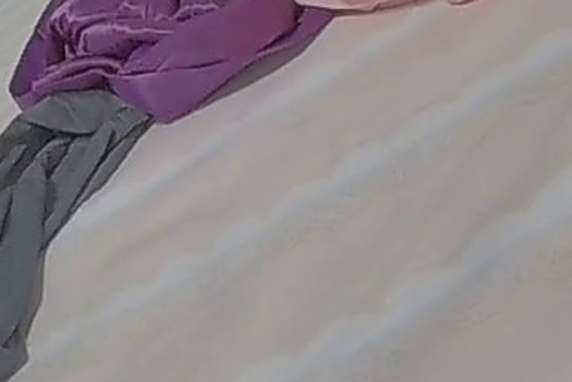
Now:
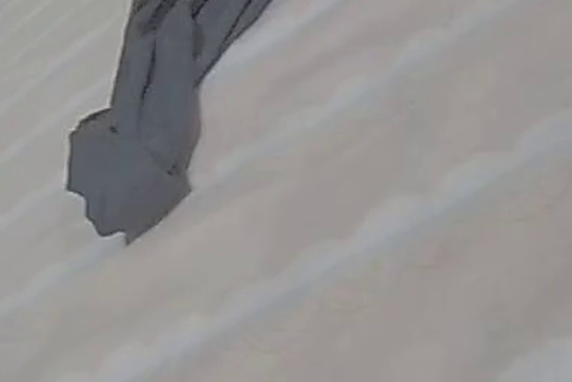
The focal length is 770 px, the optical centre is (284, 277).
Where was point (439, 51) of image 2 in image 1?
[253, 240]
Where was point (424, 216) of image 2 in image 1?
out of view
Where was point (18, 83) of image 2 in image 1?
out of view
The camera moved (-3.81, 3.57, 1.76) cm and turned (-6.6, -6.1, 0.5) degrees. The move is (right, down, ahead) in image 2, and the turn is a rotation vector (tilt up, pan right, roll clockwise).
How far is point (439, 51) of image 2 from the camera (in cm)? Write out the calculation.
In image 1: (253, 240)
Lens distortion: too large to triangulate
Depth ≈ 27.9 cm
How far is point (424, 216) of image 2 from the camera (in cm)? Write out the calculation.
In image 1: out of view, so can't triangulate
Depth ≈ 23.7 cm
